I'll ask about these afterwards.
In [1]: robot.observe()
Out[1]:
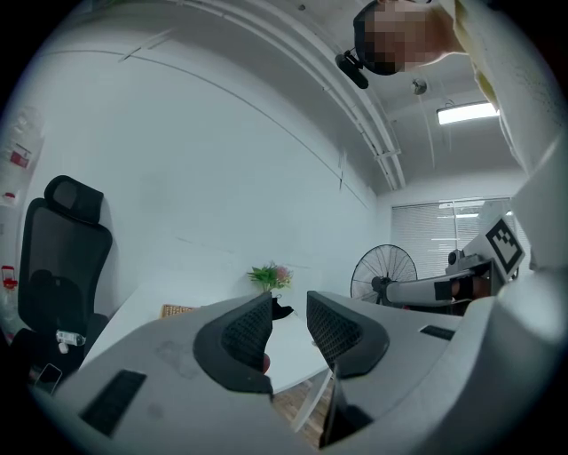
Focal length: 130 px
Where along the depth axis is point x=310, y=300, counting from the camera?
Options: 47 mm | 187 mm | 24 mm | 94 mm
94 mm
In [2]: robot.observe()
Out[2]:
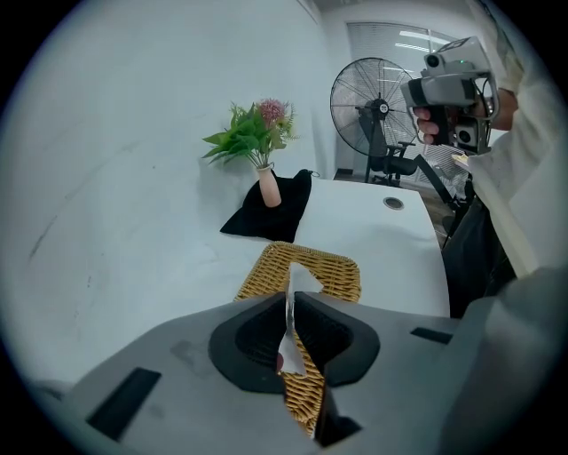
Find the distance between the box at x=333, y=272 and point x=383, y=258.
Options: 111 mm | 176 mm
176 mm
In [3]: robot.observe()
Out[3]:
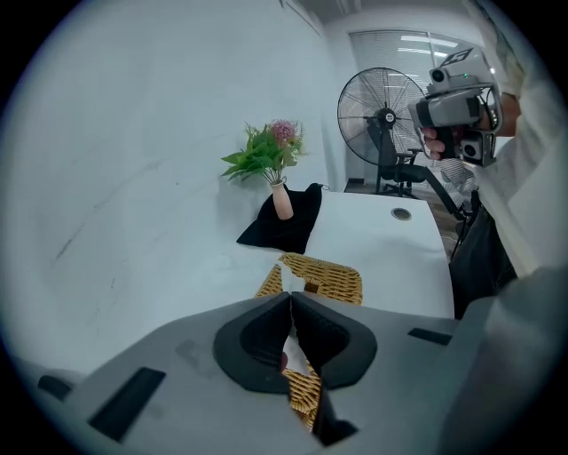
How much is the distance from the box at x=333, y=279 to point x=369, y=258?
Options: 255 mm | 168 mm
168 mm
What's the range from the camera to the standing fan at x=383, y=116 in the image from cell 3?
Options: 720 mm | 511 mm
720 mm
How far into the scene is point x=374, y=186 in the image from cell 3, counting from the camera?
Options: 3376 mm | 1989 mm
1989 mm
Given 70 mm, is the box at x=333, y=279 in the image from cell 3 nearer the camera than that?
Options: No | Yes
No
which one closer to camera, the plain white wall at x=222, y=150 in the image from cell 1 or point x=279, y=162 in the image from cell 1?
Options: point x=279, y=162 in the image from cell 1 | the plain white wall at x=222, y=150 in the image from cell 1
the plain white wall at x=222, y=150 in the image from cell 1
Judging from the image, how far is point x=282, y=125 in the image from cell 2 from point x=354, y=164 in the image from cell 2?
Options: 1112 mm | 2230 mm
2230 mm
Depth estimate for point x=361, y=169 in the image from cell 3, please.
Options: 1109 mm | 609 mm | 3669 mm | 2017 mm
2017 mm
